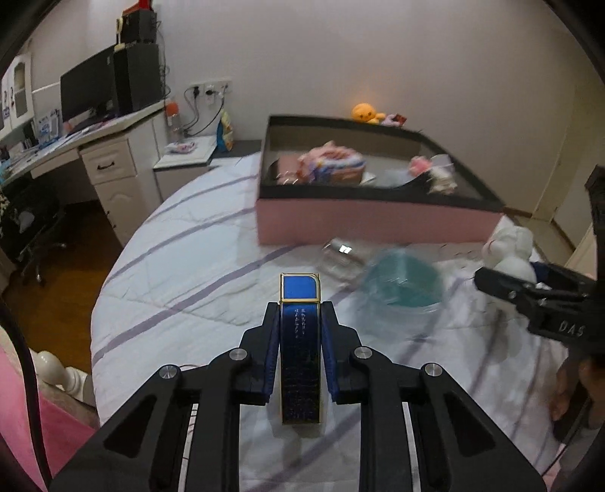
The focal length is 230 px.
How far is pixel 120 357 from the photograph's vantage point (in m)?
0.107

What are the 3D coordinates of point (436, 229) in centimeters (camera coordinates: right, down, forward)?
(13.5, -1.9, 19.7)

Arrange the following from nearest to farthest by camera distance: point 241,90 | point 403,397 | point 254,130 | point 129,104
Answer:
point 403,397, point 129,104, point 241,90, point 254,130

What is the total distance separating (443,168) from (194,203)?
29.2 centimetres

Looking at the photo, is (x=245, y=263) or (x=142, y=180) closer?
(x=245, y=263)

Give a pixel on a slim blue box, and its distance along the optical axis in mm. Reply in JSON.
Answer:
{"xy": [300, 341], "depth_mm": 101}

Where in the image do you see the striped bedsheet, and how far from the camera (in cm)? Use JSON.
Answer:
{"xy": [182, 273], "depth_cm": 16.2}

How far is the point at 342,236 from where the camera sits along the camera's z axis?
0.195 metres

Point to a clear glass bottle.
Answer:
(342, 257)

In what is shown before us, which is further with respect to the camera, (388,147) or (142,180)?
(142,180)

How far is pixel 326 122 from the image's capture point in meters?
0.325

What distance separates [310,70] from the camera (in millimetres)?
964

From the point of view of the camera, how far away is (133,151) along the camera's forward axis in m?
0.719

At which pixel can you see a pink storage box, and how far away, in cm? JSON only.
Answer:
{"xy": [374, 223], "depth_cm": 18.8}

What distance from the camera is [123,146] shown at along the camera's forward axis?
26.32 inches

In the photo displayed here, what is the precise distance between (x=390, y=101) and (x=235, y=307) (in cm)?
143.7

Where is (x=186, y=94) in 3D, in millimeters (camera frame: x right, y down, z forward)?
(-610, -852, 965)

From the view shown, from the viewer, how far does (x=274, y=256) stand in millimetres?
183

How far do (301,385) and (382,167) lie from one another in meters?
0.318

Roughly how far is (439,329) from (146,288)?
220 mm

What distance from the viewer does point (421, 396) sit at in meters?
0.058
